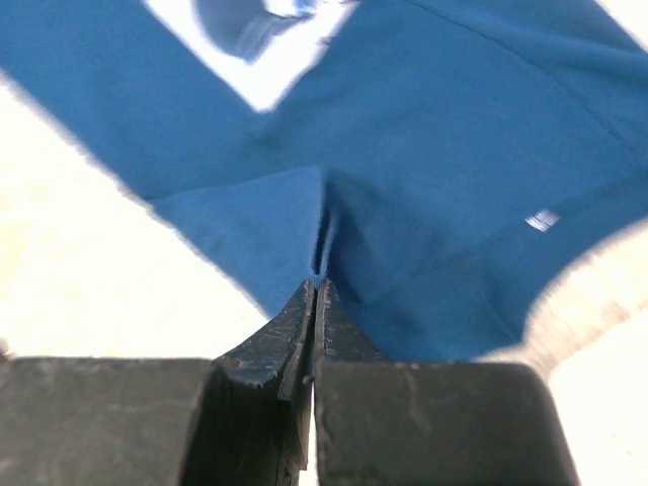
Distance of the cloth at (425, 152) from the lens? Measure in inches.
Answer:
10.7
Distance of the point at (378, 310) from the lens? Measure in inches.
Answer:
11.4
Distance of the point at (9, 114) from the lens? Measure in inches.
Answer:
12.6
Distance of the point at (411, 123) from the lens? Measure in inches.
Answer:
10.7
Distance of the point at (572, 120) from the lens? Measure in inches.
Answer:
10.1
